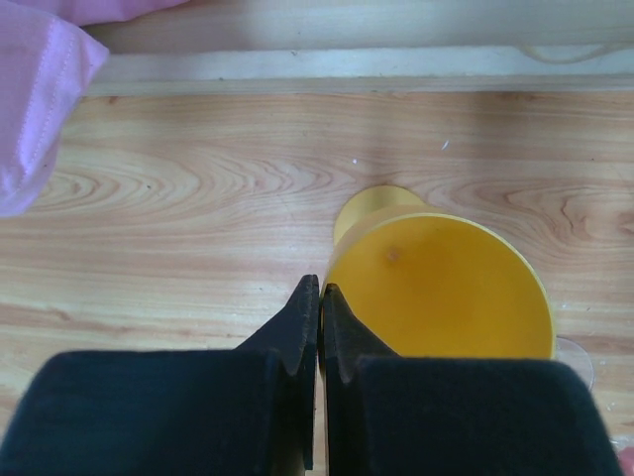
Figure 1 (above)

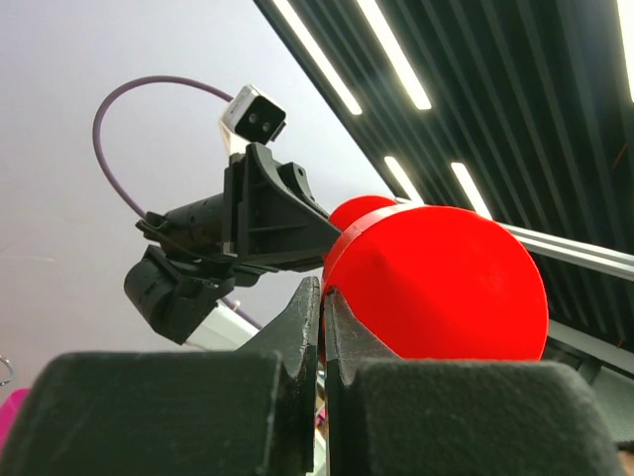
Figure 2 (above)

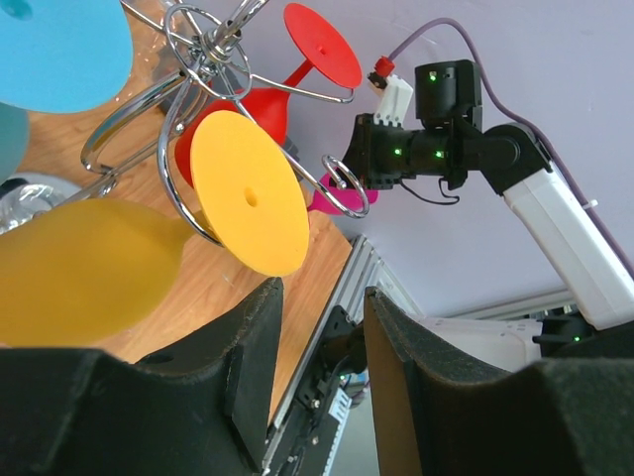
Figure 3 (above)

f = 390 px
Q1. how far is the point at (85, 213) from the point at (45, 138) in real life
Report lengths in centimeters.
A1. 33.1 cm

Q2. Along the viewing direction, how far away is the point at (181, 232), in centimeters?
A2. 19.8 cm

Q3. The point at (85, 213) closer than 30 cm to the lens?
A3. yep

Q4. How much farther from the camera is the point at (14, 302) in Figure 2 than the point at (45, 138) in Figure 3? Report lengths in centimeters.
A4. 21.6 cm

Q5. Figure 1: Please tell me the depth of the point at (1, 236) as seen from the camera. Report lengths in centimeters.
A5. 32.6 cm

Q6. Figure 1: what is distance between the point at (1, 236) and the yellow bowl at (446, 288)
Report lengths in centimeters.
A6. 36.3 cm

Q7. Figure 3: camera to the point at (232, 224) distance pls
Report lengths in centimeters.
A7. 15.1 cm

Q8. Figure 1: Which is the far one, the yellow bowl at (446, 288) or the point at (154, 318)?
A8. the point at (154, 318)

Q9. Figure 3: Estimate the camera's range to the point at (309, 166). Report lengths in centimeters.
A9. 82.2 cm

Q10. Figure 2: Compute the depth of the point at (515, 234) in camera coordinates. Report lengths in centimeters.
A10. 80.4 cm

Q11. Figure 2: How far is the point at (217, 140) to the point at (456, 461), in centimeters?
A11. 80.0 cm

